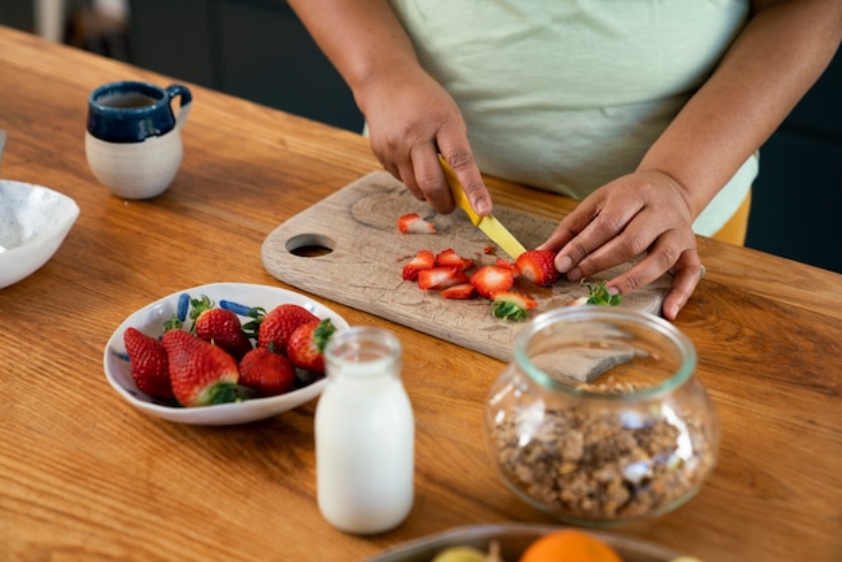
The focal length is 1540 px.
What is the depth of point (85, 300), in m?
1.242
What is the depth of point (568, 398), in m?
0.964
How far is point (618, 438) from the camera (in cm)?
95.9
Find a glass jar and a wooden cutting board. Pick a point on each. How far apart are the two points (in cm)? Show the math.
Glass jar: at (601, 416), depth ~ 95.9 cm
Wooden cutting board: at (392, 249), depth ~ 131.0 cm
Gap in the image plane ~ 17.7 cm
Depth gap = 131.0 - 95.9 = 35.1 cm
Distance = sqrt(gap in the image plane**2 + depth gap**2) = sqrt(17.7**2 + 35.1**2) = 39.3 cm
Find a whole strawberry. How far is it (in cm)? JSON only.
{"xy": [199, 370], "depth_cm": 105.2}
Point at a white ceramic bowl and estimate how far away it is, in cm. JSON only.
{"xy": [215, 412], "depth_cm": 104.6}
